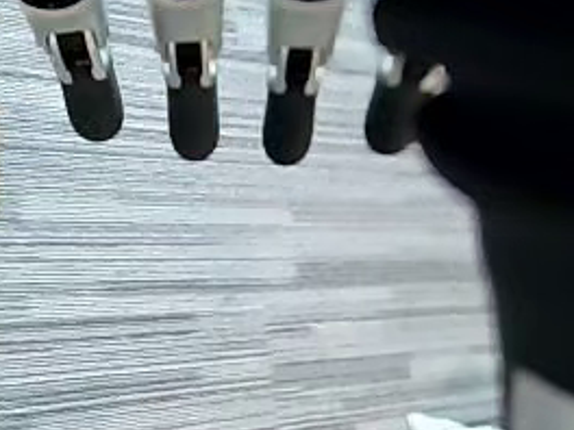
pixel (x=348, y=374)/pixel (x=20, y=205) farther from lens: pixel (x=348, y=374)
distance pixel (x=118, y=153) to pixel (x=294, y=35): 574 millimetres
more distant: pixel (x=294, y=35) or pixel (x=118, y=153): pixel (x=118, y=153)
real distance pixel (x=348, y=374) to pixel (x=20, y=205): 400 millimetres
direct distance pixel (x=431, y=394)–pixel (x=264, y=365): 237 millimetres
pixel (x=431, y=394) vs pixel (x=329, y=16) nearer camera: pixel (x=329, y=16)
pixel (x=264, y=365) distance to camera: 731 millimetres
